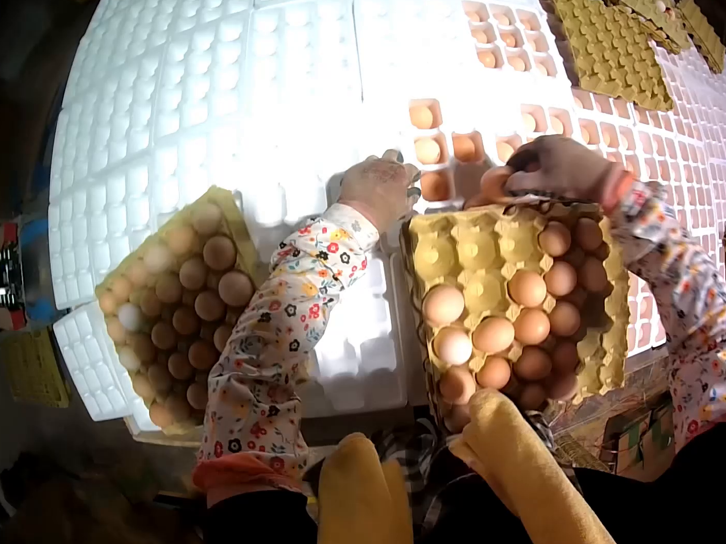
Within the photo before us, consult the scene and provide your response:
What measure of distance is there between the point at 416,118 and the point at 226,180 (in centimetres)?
30.6

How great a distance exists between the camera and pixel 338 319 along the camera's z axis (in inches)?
21.06

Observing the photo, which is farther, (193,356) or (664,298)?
(193,356)

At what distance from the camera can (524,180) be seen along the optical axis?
269 millimetres

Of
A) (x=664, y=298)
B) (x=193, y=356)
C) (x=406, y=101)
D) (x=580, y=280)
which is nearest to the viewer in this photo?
(x=664, y=298)

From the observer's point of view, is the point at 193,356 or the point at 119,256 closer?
the point at 193,356

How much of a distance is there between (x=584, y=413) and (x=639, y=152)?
155.1 cm

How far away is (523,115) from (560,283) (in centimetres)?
32.1

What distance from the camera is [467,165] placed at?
43.1 centimetres

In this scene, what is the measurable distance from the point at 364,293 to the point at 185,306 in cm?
29.3

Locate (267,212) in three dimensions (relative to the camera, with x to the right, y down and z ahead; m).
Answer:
(-0.139, -0.087, 0.440)

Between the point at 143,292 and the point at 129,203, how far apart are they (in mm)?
190

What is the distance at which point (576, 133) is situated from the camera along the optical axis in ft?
1.384

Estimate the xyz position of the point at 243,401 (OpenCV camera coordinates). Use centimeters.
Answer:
(-8.8, 9.1, 20.4)

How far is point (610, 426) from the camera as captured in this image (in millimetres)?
1314

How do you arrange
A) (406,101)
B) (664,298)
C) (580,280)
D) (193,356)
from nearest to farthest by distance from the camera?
(664,298) → (580,280) → (193,356) → (406,101)

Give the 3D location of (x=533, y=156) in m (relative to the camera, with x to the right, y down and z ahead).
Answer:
(0.175, -0.124, 0.281)

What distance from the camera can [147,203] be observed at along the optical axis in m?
0.430

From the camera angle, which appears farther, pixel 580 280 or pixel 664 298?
pixel 580 280

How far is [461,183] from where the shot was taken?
43.3 cm

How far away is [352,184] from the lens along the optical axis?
1.115 feet

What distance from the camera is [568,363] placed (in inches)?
12.46

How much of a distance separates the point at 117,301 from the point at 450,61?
0.632 m
